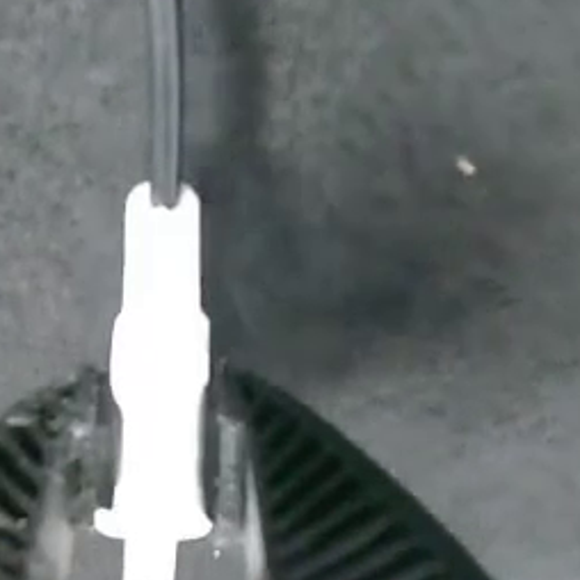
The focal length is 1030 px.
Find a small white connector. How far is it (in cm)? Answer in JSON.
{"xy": [163, 327], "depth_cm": 12.2}
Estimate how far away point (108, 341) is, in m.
0.140
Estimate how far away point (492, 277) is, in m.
0.127
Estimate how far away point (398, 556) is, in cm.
9.9
